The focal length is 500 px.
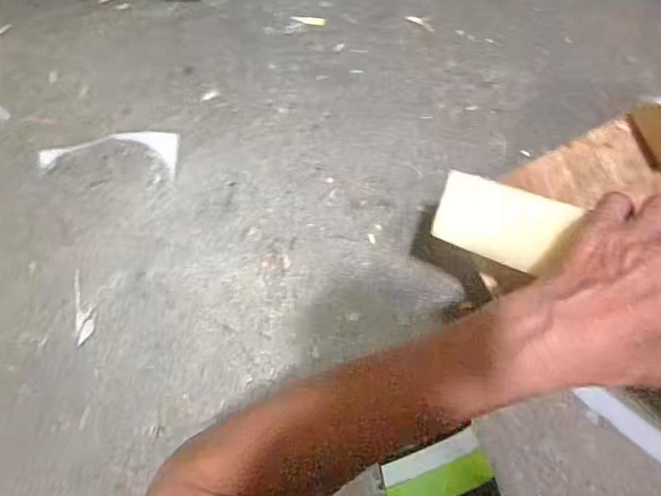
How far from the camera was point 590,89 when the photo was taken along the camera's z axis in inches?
18.82

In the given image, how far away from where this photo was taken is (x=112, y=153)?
24.53 inches

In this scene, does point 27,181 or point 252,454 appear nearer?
point 252,454

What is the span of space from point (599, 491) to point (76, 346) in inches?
23.43

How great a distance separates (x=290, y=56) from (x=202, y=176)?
173 mm

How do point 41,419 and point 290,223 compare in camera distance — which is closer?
point 290,223

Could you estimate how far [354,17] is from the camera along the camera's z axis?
0.536m

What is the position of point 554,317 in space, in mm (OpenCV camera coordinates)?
(120, 36, 257)

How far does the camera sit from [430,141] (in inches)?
20.61

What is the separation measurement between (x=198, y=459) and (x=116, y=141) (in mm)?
434

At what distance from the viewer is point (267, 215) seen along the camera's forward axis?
1.901ft

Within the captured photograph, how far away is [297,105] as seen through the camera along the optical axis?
1.858ft

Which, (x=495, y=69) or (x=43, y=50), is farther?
(x=43, y=50)

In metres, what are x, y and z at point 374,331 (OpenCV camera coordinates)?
(0.050, 0.087, 0.553)

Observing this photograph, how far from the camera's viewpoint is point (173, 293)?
61.6 centimetres

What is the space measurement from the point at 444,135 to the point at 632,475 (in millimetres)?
391

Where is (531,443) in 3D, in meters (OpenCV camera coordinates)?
(0.206, 0.196, 0.512)

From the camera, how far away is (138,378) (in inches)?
24.76

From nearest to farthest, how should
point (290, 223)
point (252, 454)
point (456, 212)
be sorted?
point (252, 454) → point (456, 212) → point (290, 223)

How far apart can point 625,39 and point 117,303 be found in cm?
64.6

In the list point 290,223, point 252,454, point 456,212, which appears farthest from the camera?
point 290,223

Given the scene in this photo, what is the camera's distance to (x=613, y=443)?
1.613ft

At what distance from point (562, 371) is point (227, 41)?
1.671 ft
